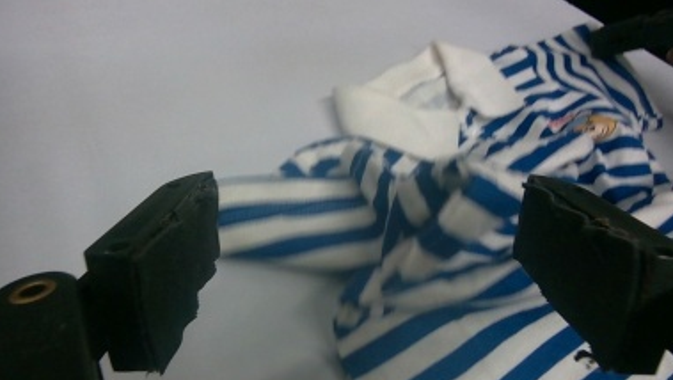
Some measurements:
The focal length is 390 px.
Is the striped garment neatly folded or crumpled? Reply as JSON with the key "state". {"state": "crumpled"}
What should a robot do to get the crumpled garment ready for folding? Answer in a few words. Spread it flat and smooth it
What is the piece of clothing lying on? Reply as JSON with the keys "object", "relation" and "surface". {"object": "piece of clothing", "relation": "on", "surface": "plain pale surface"}
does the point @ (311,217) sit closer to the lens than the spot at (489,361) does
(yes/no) no
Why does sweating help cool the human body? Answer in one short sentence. Sweat takes heat away from the skin as it evaporates.
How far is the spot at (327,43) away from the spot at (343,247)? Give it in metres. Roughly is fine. 0.18 m
